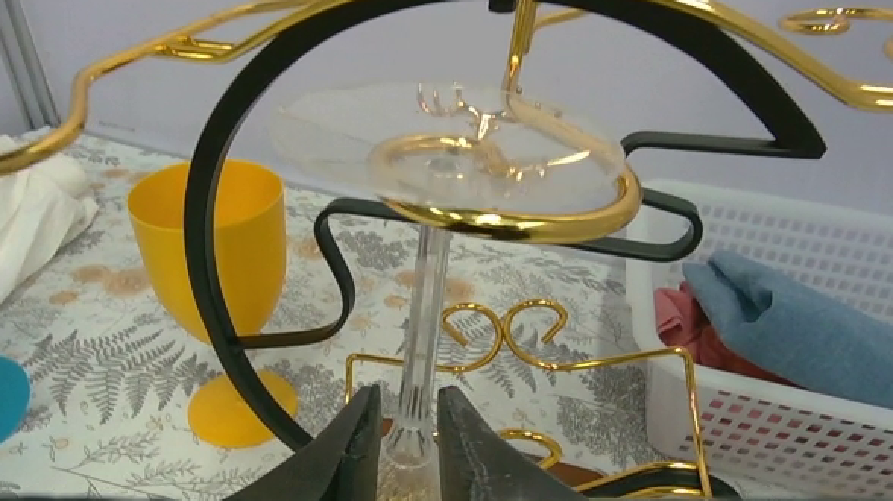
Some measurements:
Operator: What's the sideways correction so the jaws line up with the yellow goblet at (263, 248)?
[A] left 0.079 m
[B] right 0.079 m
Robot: A
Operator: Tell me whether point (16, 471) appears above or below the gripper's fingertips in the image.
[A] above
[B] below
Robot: B
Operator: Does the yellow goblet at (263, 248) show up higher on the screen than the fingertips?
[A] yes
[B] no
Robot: A
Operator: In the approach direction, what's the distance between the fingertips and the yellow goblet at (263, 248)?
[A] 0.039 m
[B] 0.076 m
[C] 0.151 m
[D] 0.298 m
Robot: C
